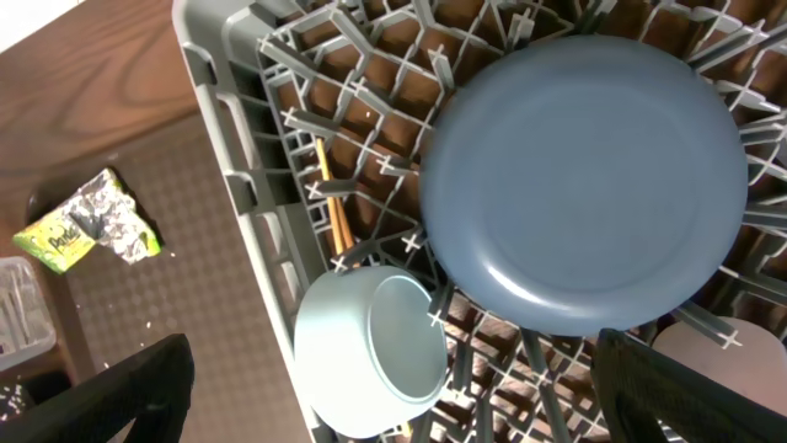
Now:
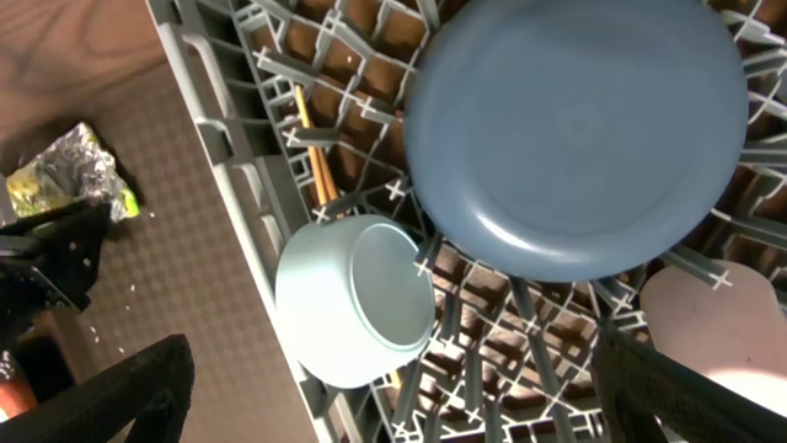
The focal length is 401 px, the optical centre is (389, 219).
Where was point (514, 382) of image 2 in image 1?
[525, 434]
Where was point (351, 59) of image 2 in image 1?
[369, 114]
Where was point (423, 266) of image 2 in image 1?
[437, 317]
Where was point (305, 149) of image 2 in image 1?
[324, 199]
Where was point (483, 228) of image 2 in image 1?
[495, 281]
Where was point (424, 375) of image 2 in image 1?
[435, 424]
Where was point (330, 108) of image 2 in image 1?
[348, 159]
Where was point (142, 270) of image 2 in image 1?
[158, 307]
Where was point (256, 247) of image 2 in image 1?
[274, 292]
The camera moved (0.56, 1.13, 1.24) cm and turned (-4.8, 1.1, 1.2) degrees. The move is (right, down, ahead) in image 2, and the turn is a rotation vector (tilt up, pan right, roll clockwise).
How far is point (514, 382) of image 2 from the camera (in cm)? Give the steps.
Same point in image 1: (525, 434)
Lens distortion: small
With the camera's turn undone = (525, 434) rotated by (4.8, -1.1, -1.2) degrees = (515, 389)
Disparity in y = 389 - 382 = 7 px, too small to triangulate
Depth ≈ 33.7 cm
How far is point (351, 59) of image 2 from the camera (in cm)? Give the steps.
Same point in image 1: (369, 114)
Lens distortion: small
With the camera's turn undone = (369, 114) rotated by (4.8, -1.1, -1.2) degrees = (358, 78)
Disparity in y = 78 - 59 = 19 px
Pixels from centre = 78 - 219 = -141 px
Depth = (focal length · move down - pixels from centre · move ahead) / disparity = (401 · 1.13 - (-141) · 1.24) / 19 = (453.13 - (-174.84)) / 19 = 627.97 / 19 = 33.1 cm
